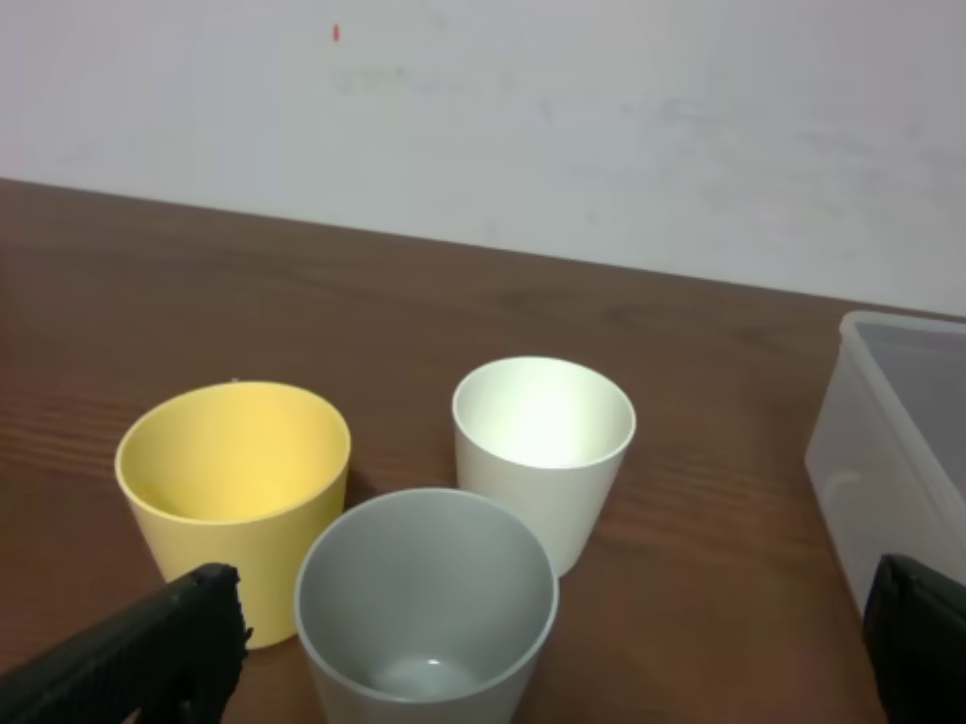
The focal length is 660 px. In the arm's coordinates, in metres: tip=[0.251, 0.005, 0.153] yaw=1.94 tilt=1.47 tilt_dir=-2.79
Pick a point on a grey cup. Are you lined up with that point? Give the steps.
Grey cup: pixel (427, 606)
Going straight down, the gripper lands: below the picture
Error right in the picture ≈ -0.022 m
Error up in the picture ≈ 0.098 m
Picture right, in the arm's axes = (cos(yaw), sin(yaw)) = (cos(1.94), sin(1.94)) = (-0.361, 0.933)
Picture up, in the arm's axes = (-sin(yaw), cos(yaw)) = (-0.933, -0.361)
Move = error right · picture right + error up · picture up = -0.022 · (-0.361, 0.933) + 0.098 · (-0.933, -0.361) = (-0.083, -0.056) m
Target = tip + move = (0.251, 0.005) + (-0.083, -0.056) = (0.168, -0.051) m
Distance to move = √((-0.083)² + (-0.056)²) = 0.100 m
Lined up (within 0.02 m)? 0.100 ≥ 0.02, so no
